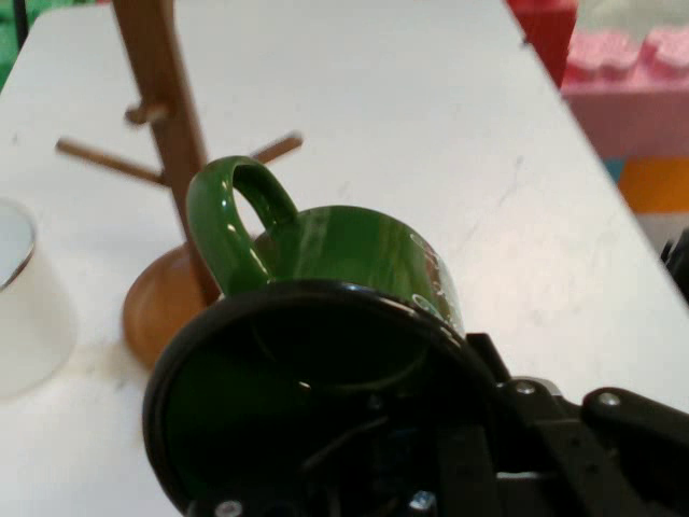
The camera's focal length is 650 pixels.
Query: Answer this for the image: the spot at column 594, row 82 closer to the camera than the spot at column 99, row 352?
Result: no
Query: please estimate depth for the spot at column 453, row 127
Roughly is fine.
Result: approximately 65 cm
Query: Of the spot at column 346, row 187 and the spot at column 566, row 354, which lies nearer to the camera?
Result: the spot at column 566, row 354
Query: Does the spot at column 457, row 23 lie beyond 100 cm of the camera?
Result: no
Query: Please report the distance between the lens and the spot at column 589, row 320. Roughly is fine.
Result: approximately 48 cm
